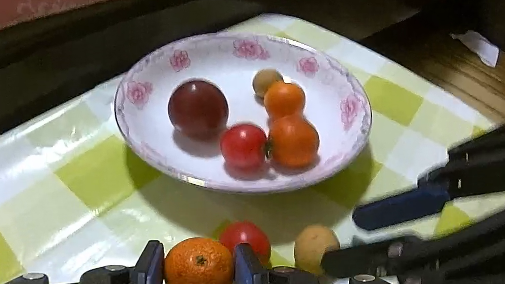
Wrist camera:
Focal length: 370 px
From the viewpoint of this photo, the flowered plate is 12.6 inches away.
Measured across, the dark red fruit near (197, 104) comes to 1.6 inches.
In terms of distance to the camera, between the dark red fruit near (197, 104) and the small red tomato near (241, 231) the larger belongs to the dark red fruit.
